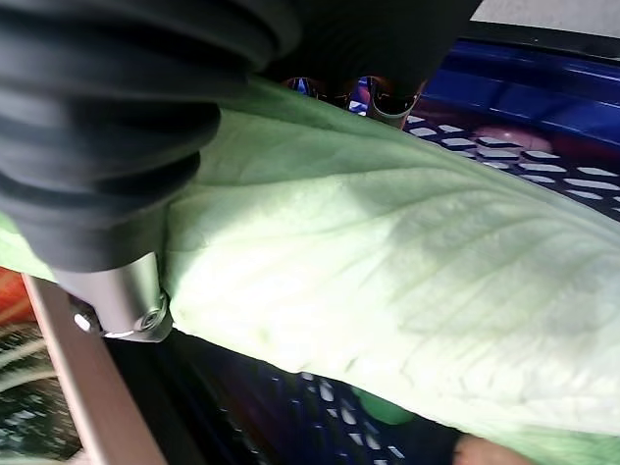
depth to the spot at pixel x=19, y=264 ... 9.1cm
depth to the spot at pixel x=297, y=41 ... 6.6cm
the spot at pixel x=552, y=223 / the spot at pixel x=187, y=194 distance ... 10.3cm
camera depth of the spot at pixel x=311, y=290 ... 8.5cm
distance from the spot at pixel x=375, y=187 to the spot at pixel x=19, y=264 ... 10.9cm
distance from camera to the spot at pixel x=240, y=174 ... 8.5cm
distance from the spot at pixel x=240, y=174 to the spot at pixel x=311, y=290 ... 3.8cm
